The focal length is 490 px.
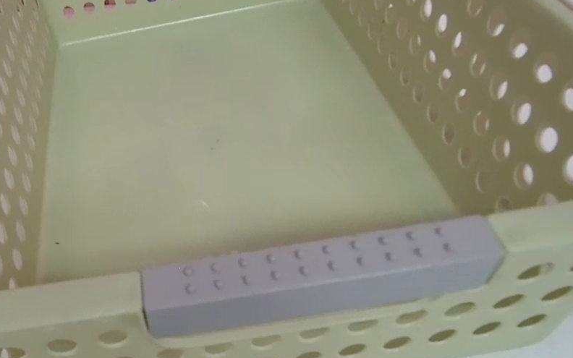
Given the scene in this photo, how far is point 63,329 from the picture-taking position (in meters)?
0.10

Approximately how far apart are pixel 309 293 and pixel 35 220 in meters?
0.16

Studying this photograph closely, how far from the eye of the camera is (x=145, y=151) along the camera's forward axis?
25.9 centimetres

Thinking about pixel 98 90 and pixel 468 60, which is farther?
pixel 98 90

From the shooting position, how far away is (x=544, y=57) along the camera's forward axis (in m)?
0.20

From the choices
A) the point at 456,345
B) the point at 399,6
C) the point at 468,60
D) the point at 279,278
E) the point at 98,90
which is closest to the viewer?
the point at 279,278

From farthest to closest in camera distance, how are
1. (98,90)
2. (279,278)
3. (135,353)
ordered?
(98,90), (135,353), (279,278)

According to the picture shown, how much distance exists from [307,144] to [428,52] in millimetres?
64

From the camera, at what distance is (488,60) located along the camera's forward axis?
0.723 feet

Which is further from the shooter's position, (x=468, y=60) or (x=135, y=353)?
(x=468, y=60)

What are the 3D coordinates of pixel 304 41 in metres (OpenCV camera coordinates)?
(0.007, -0.079, 0.334)

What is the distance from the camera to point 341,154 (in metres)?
0.26

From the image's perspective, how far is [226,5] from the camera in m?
0.36

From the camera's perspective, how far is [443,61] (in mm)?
244

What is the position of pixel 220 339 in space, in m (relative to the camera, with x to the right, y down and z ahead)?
(-0.019, 0.043, 0.133)

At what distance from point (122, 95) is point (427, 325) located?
22.1cm

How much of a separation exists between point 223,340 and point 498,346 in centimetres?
10.4

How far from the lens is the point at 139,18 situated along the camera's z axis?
34.9 centimetres

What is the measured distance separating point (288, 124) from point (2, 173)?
0.491 ft

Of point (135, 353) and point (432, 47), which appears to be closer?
point (135, 353)

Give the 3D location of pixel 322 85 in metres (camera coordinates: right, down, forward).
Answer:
(0.016, -0.048, 0.299)

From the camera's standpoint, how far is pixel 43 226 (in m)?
0.22

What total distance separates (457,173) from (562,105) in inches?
2.12
